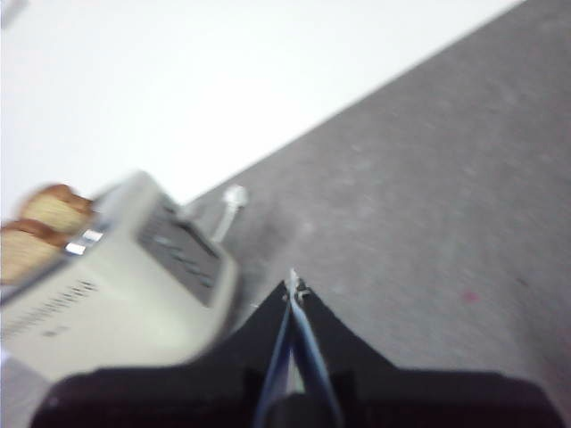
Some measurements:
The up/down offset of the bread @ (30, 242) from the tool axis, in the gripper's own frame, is 9.5 centimetres down.
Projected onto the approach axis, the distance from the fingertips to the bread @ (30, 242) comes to 23.8 centimetres.
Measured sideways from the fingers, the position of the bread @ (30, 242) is 25.1 centimetres left.
